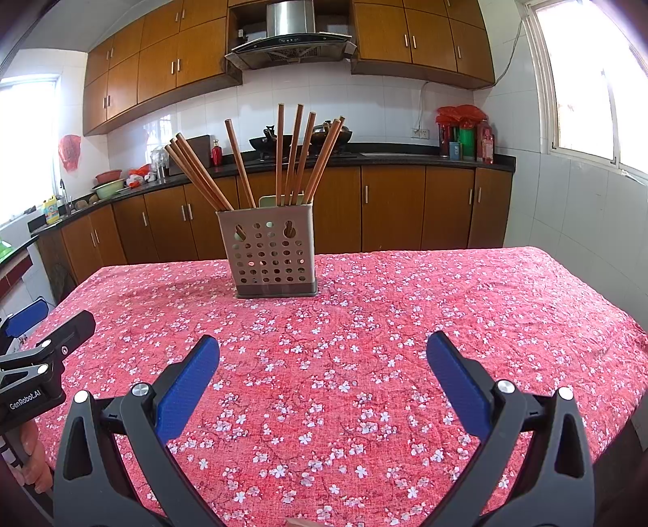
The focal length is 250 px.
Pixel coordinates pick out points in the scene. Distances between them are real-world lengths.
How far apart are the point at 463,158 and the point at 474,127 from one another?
12.38 inches

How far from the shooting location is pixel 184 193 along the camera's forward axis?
142.0cm

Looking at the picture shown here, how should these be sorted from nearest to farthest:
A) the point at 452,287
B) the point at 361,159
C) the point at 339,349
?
the point at 339,349
the point at 452,287
the point at 361,159

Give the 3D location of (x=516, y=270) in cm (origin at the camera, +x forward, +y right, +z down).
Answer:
(41.3, 41.0, 1.4)

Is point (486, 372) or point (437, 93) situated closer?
point (486, 372)

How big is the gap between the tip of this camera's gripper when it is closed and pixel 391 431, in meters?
0.132

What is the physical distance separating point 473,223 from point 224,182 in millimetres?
1695

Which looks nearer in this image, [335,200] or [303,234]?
[303,234]

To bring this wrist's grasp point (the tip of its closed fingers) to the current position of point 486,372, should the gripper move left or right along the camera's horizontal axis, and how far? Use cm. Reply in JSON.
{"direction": "right", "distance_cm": 5.8}

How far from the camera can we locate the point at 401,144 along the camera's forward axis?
1826 millimetres

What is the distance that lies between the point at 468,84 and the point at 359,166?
53.13 inches

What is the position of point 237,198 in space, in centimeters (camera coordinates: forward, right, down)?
(145.2, -53.3, -40.6)

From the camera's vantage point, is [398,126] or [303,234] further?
[398,126]

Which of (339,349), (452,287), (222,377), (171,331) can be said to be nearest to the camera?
(222,377)

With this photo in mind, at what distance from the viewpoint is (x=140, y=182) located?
5.701 feet

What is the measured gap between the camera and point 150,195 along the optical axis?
1410mm

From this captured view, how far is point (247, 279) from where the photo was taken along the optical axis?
0.368 metres

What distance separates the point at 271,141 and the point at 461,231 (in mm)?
1431

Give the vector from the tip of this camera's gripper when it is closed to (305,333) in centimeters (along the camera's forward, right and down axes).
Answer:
(17.2, -2.2, 5.0)

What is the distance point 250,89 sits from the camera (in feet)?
5.306

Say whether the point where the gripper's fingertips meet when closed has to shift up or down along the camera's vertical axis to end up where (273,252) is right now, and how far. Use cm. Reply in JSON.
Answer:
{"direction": "up", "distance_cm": 5.2}

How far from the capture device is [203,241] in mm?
1570

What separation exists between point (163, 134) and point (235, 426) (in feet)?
8.111

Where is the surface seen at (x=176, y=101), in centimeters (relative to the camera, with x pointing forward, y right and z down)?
(157.0, -128.4, -142.0)

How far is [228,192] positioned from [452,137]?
1.759m

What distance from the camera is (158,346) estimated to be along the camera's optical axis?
271mm

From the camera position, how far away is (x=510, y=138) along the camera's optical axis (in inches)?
50.77
